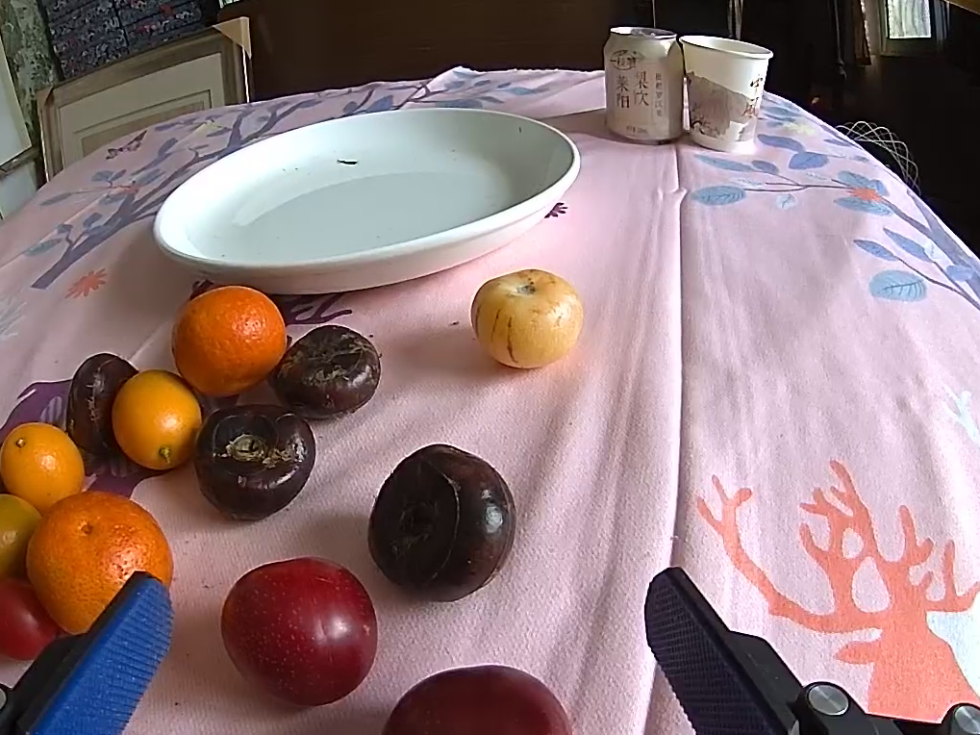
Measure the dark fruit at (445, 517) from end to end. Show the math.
True size ≈ 3.9 cm
Opposite edges: (409, 589), (476, 457)
Size in pixels = √((476 - 409)² + (589 - 457)²) = 148 px
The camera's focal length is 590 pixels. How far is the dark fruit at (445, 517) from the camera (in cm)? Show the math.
Depth = focal length × true size / size in pixels = 590 × 3.9 / 148 = 15.5 cm
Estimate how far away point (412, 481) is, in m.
0.161
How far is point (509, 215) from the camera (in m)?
0.251
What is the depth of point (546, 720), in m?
0.107
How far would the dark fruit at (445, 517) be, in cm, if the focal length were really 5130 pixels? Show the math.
Depth = focal length × true size / size in pixels = 5130 × 3.9 / 148 = 135.2 cm
